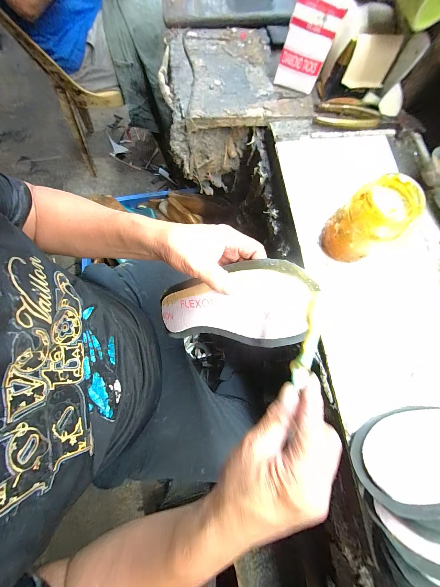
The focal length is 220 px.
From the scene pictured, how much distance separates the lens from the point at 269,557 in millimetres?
495

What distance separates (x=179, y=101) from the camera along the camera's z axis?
398mm

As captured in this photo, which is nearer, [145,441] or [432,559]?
[432,559]

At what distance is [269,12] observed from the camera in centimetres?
45.5

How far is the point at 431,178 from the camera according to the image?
0.368 m

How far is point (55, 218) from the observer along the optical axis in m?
0.300

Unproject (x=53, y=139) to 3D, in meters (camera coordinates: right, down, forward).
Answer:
(-0.909, -0.840, 1.217)

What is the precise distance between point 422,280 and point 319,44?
41.6cm

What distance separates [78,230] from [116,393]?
0.224 m

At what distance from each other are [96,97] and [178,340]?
2.984 ft

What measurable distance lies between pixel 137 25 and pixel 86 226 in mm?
810

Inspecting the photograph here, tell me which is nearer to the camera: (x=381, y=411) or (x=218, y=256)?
(x=218, y=256)

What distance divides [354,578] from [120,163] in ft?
5.043

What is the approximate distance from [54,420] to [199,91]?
550mm

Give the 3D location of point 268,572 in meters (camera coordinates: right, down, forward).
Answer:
(0.105, 0.601, 0.480)

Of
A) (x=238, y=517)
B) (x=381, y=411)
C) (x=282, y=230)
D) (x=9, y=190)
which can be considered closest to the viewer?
(x=238, y=517)

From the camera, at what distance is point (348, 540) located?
0.301 metres

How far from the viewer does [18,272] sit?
8.31 inches

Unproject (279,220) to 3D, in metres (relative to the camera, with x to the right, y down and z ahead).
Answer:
(0.106, -0.130, 0.398)

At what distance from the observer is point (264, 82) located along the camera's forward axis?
16.95 inches

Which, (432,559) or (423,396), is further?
(423,396)

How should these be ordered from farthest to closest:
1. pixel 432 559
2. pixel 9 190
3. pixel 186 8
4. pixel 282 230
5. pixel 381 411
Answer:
pixel 186 8
pixel 282 230
pixel 381 411
pixel 9 190
pixel 432 559

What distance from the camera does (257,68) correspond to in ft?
1.440
